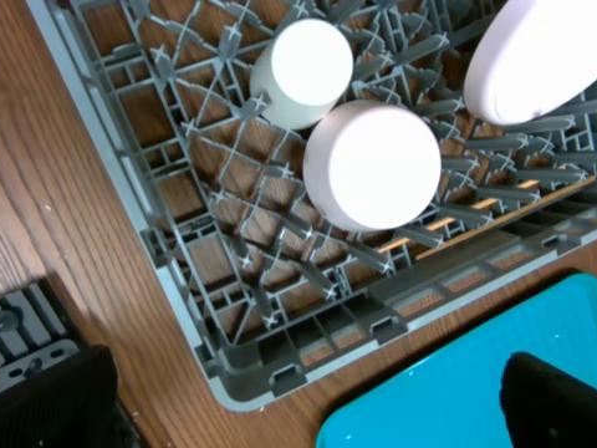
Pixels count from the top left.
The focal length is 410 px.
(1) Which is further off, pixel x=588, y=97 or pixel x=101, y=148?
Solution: Pixel x=588, y=97
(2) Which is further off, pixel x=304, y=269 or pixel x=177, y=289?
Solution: Pixel x=304, y=269
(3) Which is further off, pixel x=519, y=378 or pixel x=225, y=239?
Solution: Pixel x=225, y=239
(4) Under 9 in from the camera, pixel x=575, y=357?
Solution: No
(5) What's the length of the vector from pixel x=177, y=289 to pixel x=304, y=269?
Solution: Approx. 5.4 in
